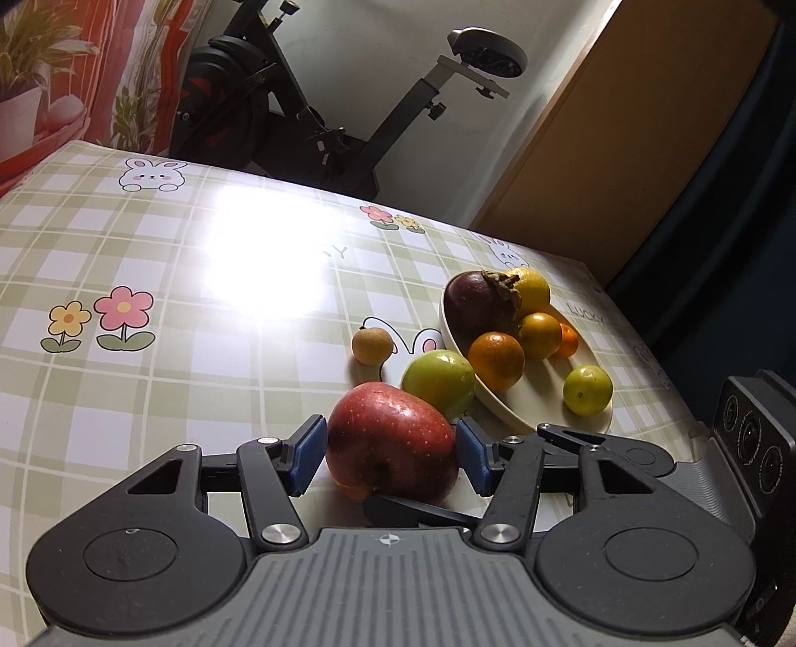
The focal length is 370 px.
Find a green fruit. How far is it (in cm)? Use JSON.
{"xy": [441, 378], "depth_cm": 21.4}
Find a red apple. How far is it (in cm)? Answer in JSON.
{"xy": [391, 443], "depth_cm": 13.9}
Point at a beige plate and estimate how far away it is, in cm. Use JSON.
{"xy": [535, 400], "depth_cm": 29.6}
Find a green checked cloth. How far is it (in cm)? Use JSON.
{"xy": [175, 302], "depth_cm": 21.3}
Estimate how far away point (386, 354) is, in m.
0.244
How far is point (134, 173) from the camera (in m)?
0.282
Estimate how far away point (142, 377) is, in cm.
17.0
